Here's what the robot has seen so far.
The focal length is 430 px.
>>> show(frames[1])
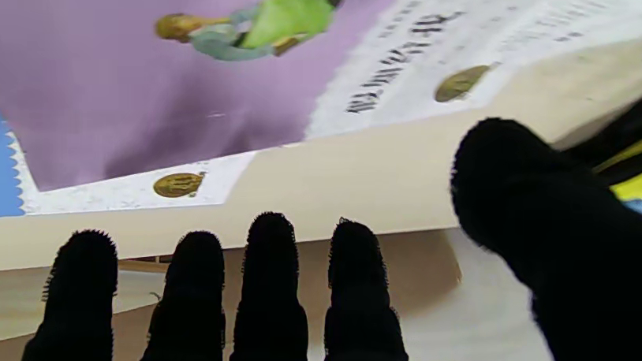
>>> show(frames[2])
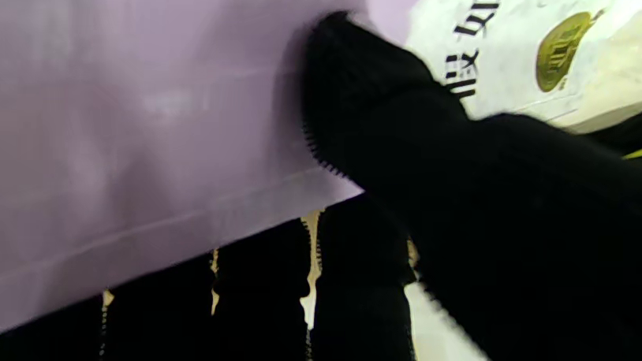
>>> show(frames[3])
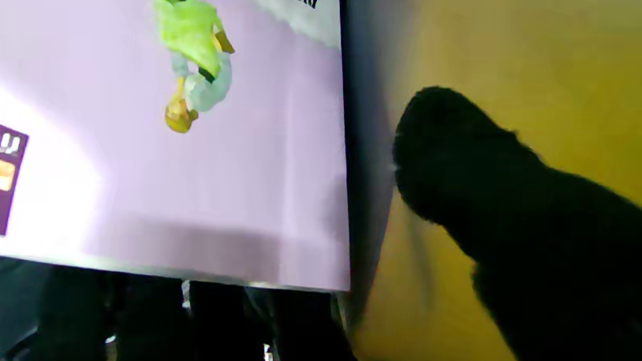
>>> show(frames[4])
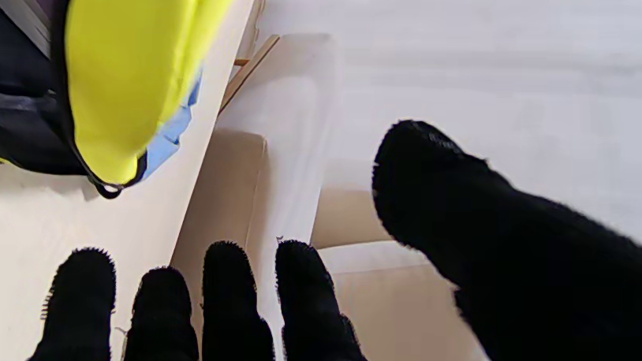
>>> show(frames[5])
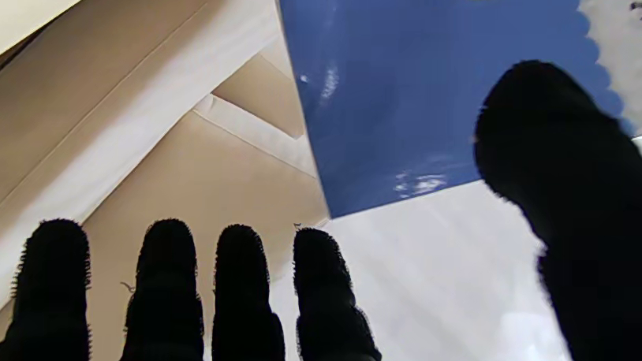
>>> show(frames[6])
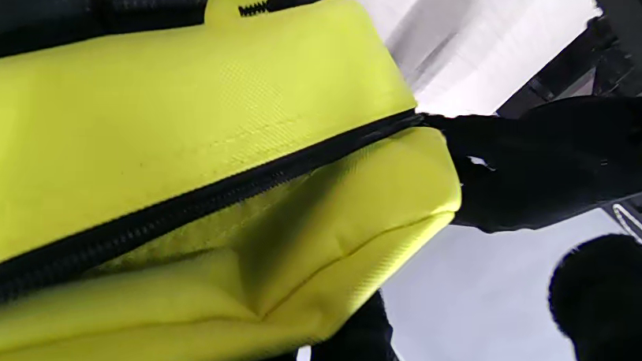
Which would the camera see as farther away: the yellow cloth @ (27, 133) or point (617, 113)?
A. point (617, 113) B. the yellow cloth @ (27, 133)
A.
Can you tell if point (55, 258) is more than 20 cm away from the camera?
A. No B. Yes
A.
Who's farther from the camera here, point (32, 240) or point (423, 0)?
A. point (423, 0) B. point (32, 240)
A.
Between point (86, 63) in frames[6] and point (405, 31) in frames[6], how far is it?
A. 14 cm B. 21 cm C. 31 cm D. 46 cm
B.
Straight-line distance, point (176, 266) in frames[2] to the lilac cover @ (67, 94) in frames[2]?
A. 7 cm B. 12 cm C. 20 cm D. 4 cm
D.
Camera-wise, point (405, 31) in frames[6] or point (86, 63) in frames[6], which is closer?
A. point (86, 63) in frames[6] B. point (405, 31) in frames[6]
A.
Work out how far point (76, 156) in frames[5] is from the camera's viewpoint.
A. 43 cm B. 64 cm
A.
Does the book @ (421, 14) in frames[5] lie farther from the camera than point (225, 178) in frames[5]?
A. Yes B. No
B.
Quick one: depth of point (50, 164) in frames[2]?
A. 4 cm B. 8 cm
B.
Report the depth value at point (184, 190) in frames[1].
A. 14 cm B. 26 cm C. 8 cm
B.
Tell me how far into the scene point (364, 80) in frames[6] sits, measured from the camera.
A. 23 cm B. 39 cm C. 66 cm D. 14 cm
D.
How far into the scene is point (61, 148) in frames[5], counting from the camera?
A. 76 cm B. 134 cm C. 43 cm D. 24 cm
C.
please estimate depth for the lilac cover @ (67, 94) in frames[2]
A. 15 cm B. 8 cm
B.
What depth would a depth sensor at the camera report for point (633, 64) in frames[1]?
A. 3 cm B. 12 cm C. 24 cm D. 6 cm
C.
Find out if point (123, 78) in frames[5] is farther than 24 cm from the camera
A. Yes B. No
A.
